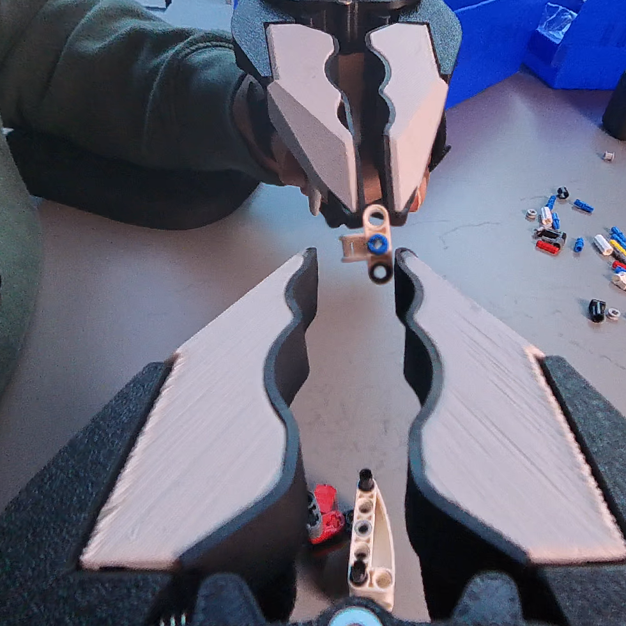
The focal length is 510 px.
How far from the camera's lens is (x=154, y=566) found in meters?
0.065

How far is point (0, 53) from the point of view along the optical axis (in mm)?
344

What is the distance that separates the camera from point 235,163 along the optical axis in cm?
32.5

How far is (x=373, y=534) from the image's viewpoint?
18.2 cm

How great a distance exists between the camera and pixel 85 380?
0.260m

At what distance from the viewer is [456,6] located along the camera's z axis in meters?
0.620

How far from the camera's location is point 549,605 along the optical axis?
0.192 ft

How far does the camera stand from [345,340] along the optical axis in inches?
11.24

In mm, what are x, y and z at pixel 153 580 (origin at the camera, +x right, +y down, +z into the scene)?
(-18, 31, 63)

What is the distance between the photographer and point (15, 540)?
69 millimetres
